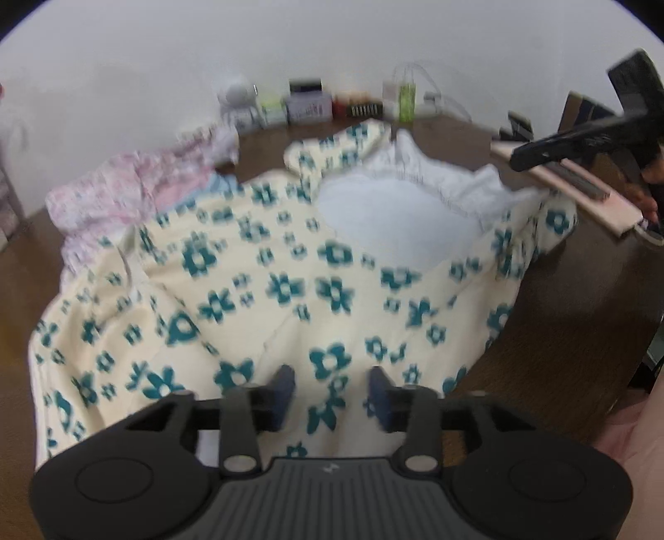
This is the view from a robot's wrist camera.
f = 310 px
Operator: The phone at (584,188) and the green bottle at (405,100): distance?
Robot: It's about 44.4 centimetres.
Operator: Pixel (493,106) and pixel (72,229): distance?
Robot: It's about 119.6 centimetres.
Operator: Pixel (163,228) and pixel (227,398): distance?
Robot: It's about 27.6 centimetres.
Operator: Pixel (147,298) and pixel (489,120): distance?
Robot: It's about 114.0 centimetres.
Operator: From the camera, how far is the phone at (584,188)?
Robot: 37.6 centimetres or so.
